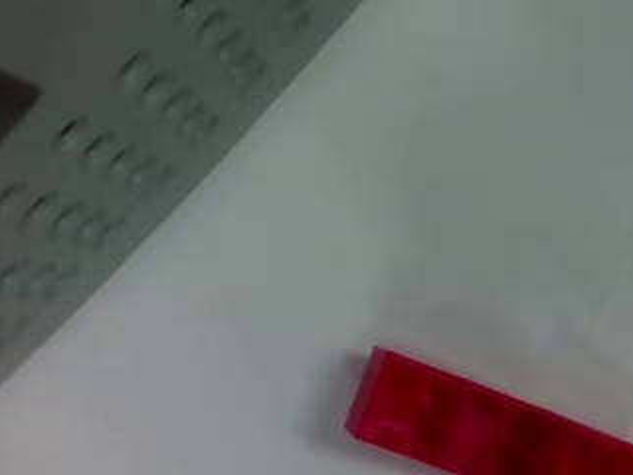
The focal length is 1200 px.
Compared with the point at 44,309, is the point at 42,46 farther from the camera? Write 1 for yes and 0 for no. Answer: 0
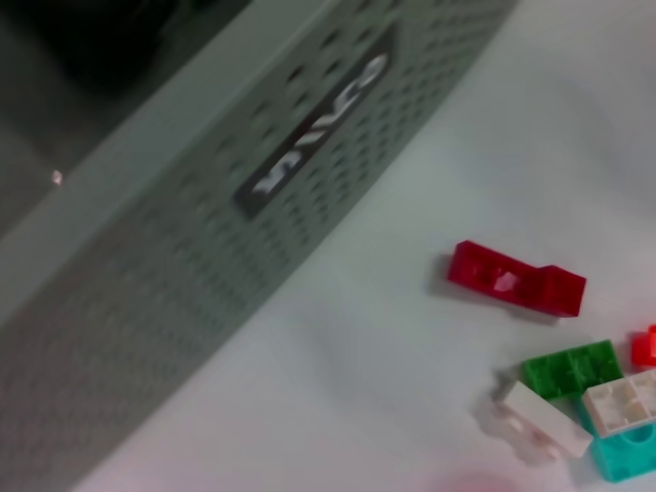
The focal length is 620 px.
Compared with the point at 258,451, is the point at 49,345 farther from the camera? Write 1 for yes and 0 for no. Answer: 0
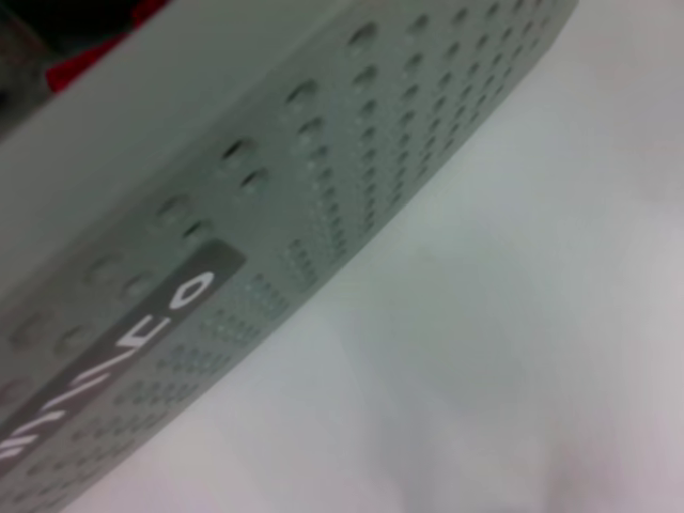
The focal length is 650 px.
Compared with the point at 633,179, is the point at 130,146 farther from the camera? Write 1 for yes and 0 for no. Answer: 0
